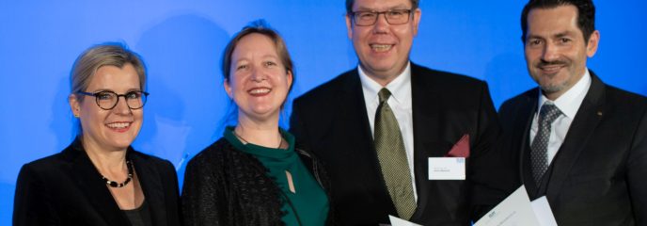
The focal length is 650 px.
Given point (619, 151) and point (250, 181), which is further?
point (619, 151)

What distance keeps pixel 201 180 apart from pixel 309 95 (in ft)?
2.79

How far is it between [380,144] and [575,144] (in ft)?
3.17

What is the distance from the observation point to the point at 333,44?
3.69 metres

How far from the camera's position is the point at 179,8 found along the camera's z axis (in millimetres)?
3311

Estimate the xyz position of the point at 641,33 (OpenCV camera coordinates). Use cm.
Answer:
(207, -52, 422)

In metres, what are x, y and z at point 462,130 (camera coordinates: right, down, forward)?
(0.61, 0.08, 2.88)

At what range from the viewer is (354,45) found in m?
3.05

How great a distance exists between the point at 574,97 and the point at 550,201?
1.79 feet

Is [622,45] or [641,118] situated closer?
[641,118]

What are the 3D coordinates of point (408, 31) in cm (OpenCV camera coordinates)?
(39, -37, 297)

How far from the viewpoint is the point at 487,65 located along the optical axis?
399 cm

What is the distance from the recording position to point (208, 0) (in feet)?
11.0

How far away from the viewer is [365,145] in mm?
2828

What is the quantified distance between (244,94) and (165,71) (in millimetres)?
883

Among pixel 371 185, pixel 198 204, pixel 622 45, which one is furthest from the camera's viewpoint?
pixel 622 45

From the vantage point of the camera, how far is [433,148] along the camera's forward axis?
2.85 m

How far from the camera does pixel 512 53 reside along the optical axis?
13.3 ft

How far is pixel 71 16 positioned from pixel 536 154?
235cm

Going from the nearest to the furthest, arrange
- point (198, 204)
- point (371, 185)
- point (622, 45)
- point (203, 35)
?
point (198, 204)
point (371, 185)
point (203, 35)
point (622, 45)

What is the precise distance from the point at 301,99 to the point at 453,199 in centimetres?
83

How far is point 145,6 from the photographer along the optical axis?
3.25m

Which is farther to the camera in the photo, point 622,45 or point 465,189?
point 622,45
